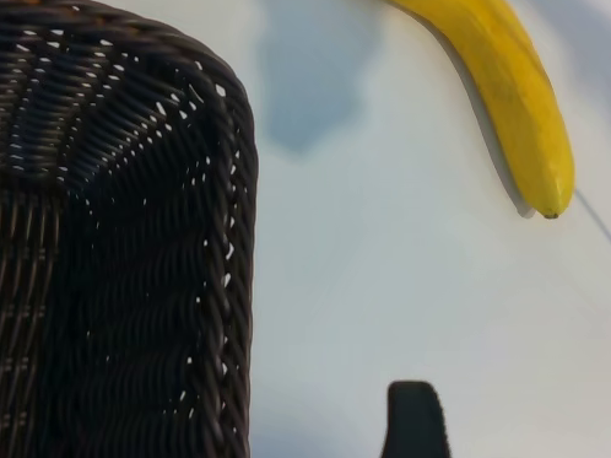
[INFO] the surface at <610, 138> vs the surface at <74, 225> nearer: surface at <74, 225>
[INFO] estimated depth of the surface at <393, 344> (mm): 326
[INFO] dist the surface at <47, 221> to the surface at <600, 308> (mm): 333
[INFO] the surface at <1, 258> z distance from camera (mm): 248
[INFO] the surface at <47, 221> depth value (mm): 260
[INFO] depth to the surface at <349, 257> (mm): 327
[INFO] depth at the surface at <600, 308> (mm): 408
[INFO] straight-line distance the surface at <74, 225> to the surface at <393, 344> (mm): 165
